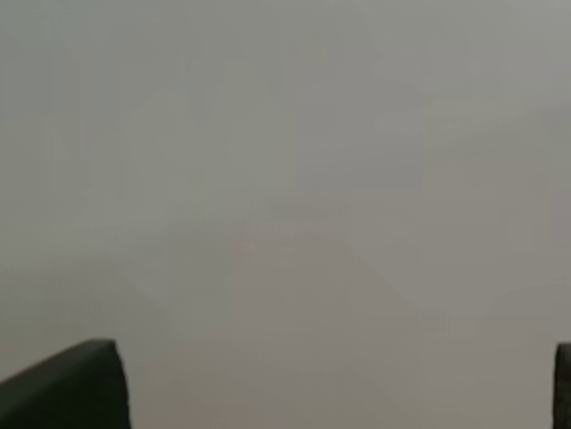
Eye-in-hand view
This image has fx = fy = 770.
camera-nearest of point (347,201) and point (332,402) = point (347,201)
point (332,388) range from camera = 0.480 metres
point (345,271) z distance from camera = 0.426 metres
